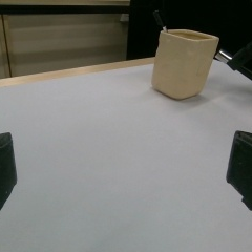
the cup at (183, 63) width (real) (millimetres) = 98
